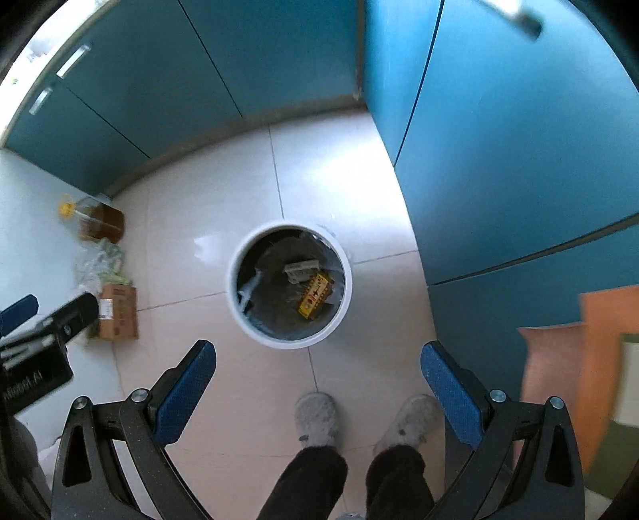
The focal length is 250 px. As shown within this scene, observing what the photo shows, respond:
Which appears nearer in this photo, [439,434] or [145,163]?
[439,434]

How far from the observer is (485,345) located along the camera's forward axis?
32.0cm

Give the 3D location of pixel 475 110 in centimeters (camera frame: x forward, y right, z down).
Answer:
(20.9, 19.4, -19.9)

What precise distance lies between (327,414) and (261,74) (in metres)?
0.99

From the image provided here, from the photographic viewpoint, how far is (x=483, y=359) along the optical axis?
33.3 centimetres

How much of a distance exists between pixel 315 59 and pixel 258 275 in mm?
626

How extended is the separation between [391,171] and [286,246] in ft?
1.41

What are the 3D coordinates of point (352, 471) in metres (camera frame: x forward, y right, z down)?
(0.603, 0.109, 0.652)

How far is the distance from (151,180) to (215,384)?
862 mm

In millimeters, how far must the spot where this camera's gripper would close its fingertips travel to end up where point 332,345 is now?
566

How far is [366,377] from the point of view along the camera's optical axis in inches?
25.39

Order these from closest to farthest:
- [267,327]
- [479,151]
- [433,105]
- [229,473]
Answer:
[479,151]
[433,105]
[267,327]
[229,473]

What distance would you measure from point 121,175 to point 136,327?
0.64 m

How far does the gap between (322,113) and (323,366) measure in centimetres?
85.2

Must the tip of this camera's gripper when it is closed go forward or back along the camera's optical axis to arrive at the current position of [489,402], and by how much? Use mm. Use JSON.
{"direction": "back", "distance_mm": 69}

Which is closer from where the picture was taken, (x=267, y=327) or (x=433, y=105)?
(x=433, y=105)

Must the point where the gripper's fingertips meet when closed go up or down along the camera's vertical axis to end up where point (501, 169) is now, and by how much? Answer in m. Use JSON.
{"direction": "up", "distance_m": 0.155}

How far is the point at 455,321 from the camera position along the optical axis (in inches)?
17.36

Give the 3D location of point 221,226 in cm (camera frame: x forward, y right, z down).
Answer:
(75.3, -32.0, -14.7)

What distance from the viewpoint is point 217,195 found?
0.77m

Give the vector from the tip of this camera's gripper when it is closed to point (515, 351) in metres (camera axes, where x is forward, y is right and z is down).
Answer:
(0.107, 0.259, 0.070)

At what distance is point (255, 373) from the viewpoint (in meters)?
0.68

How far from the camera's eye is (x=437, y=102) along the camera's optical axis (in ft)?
0.95

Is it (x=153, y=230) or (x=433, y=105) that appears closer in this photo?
(x=433, y=105)

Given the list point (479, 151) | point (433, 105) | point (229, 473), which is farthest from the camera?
point (229, 473)

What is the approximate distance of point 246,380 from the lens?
679mm

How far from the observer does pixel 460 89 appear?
21.6cm
